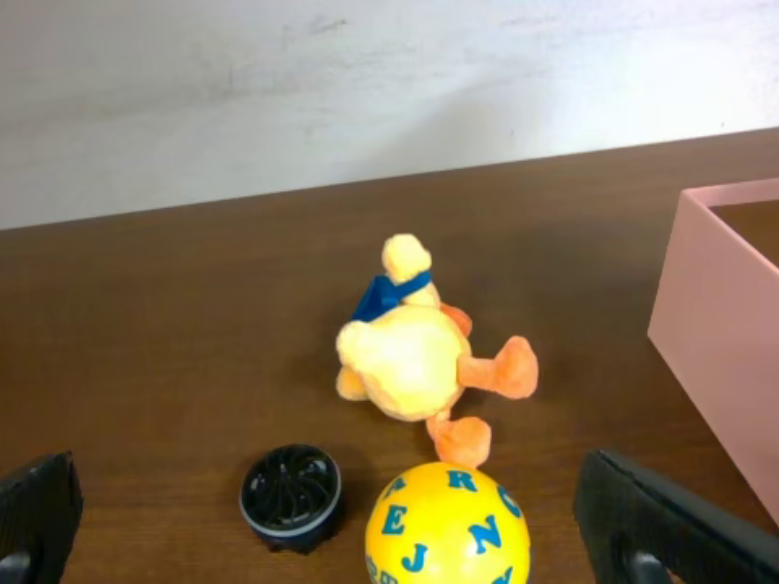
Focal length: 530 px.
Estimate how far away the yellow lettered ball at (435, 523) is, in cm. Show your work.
Physical span ≈ 6.4 cm
Endpoints: (369, 523), (525, 523)
Apparent span = 525 − 369 = 156 px
Depth = focal length × physical span ÷ apparent span = 530 × 6.4 ÷ 156 = 21.7 cm
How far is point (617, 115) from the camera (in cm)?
56.4
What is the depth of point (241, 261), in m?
0.508
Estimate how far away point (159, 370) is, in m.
0.392
